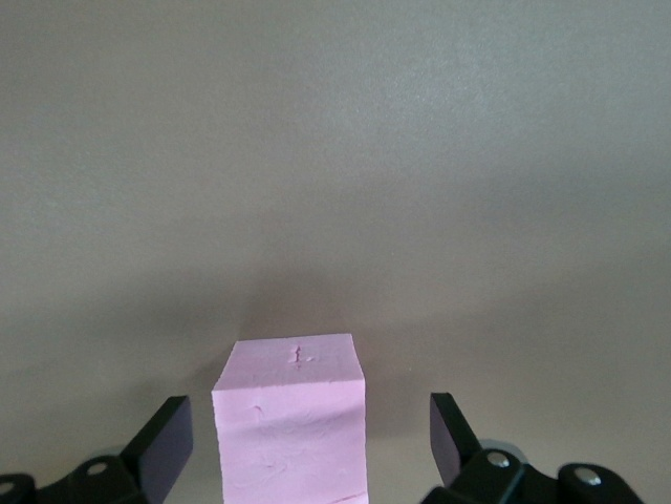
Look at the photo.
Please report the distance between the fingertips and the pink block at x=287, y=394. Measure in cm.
1.1 cm
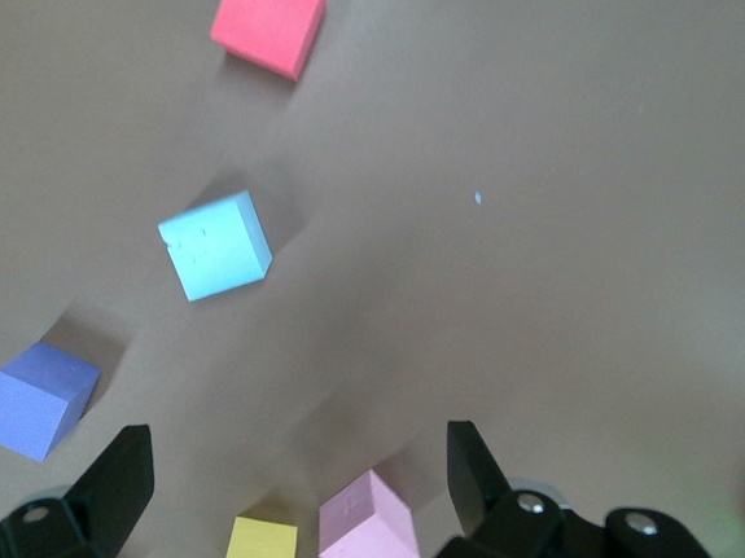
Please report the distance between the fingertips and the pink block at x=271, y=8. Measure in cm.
27.4 cm
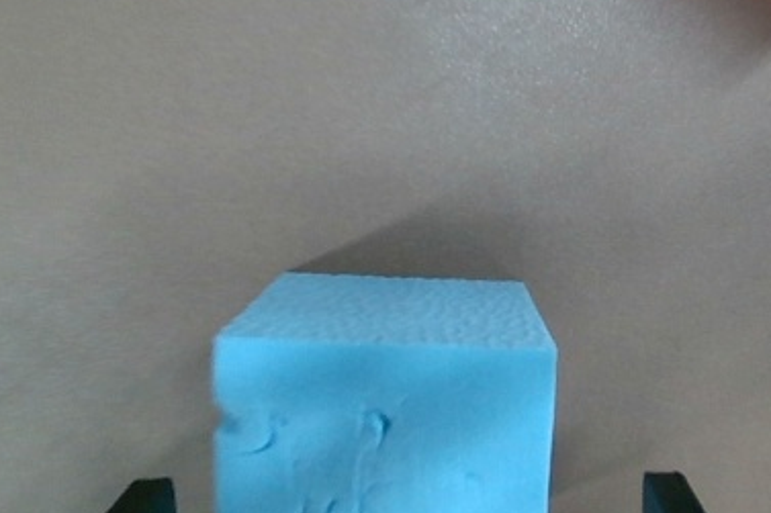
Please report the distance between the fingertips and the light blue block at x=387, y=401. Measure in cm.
3.6 cm
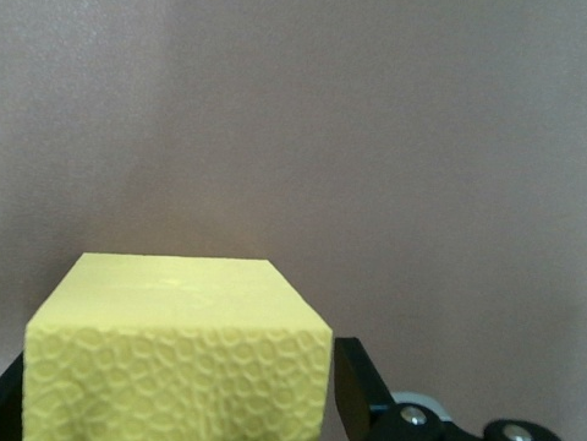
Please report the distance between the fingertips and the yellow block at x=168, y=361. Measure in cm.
7.4 cm
